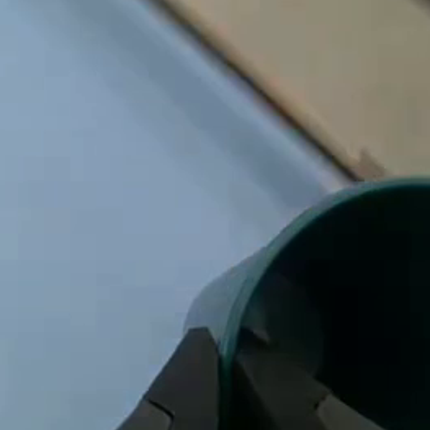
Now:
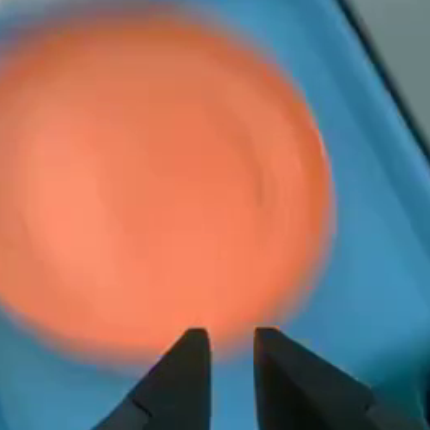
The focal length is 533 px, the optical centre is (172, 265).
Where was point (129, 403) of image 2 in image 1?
on the gripper
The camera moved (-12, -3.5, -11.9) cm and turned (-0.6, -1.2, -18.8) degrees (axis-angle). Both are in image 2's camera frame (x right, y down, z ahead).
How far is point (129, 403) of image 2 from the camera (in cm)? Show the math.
In image 1: it moves with the camera, so can't triangulate
Depth by eye ~ 7.2 cm
